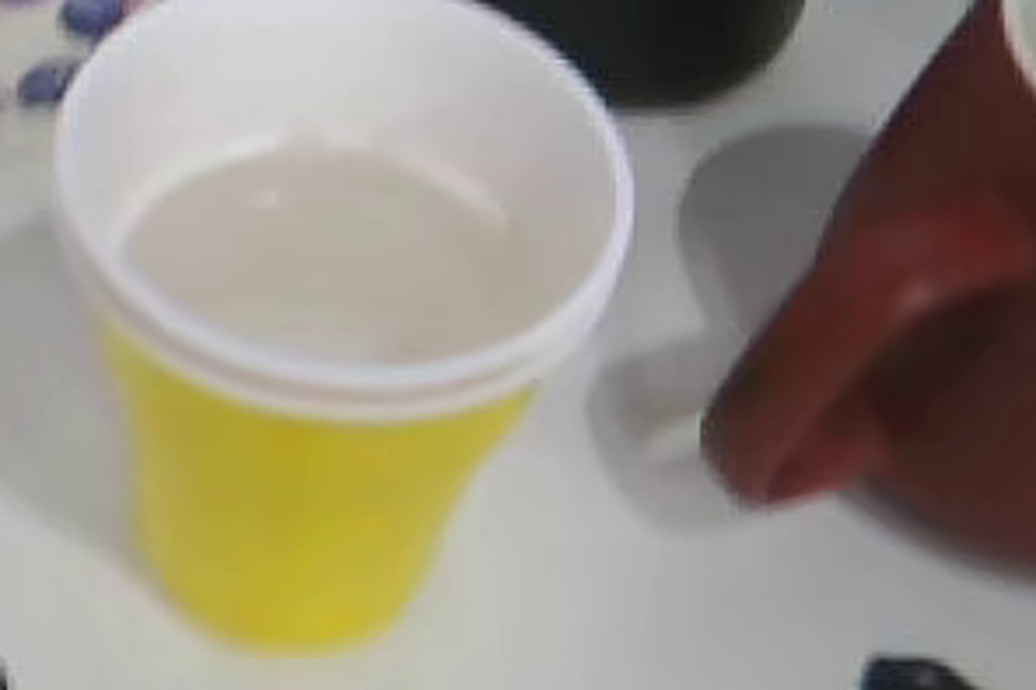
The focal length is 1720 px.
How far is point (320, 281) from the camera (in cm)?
23.4
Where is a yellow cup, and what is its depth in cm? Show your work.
Pixel: (306, 481)
Opposite edges: (114, 357), (629, 224)
Size in pixels = sqrt((629 - 114)^2 + (357 - 224)^2) = 532 px
True size ≈ 6.5 cm
Depth = focal length * true size / size in pixels = 1720 * 6.5 / 532 = 21.0 cm
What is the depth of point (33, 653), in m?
0.252
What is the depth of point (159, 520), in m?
0.242
